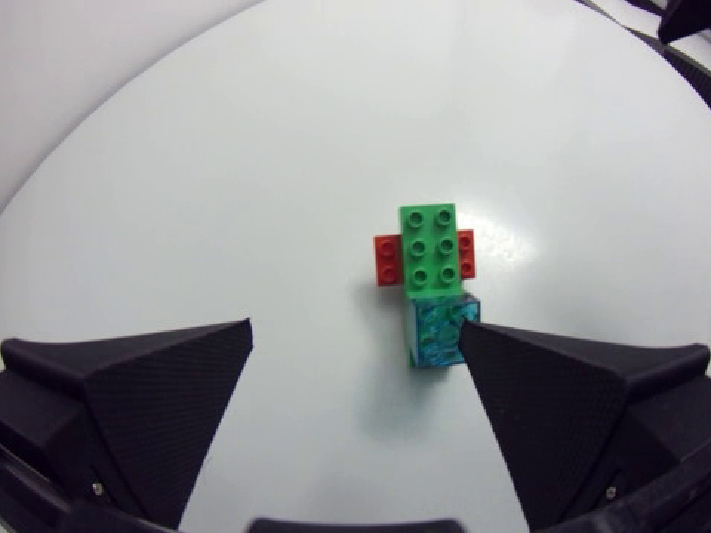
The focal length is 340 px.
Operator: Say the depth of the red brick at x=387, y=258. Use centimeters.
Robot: It's roughly 19.9cm from the lens.
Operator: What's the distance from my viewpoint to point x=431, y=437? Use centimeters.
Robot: I'd say 18.6cm.
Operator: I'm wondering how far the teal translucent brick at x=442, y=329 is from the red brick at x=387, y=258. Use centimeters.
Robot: The distance is about 6.3cm.
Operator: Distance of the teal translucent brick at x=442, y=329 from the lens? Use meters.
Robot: About 0.151m from the camera.
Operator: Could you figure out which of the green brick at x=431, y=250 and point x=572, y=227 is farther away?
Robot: That would be point x=572, y=227.
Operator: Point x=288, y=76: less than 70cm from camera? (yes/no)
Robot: Yes
